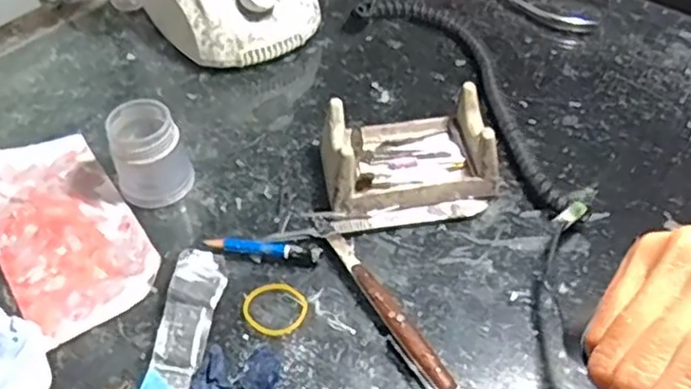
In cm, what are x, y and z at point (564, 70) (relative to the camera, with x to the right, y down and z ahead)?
(15.5, -8.7, 48.7)

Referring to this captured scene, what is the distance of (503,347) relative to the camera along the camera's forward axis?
1.117 ft

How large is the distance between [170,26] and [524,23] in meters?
0.264

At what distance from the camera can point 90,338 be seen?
34.8 cm

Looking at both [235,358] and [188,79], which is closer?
[235,358]

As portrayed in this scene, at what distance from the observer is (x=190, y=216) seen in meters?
0.404

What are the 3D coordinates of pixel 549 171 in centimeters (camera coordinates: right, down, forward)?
(12.5, -1.4, 41.9)

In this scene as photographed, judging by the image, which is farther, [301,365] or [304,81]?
[304,81]

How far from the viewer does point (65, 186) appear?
1.364 feet

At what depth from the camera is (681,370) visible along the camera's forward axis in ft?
0.467

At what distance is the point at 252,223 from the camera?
399mm

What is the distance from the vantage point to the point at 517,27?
20.61 inches

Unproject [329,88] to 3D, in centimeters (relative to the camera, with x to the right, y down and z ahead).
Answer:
(-1.1, -7.3, 47.8)

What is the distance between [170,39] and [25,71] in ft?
0.353

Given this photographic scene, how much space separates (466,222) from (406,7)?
208mm

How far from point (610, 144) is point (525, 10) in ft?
0.478

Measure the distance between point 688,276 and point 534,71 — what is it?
0.319 meters

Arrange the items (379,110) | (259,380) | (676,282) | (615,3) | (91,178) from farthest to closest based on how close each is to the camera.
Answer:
(615,3)
(379,110)
(91,178)
(259,380)
(676,282)

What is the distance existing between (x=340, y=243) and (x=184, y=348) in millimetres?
100

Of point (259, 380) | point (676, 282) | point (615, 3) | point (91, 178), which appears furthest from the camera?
point (615, 3)

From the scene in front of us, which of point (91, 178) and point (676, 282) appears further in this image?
point (91, 178)

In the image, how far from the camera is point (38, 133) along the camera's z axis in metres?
0.453

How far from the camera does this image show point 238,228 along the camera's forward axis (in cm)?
39.6
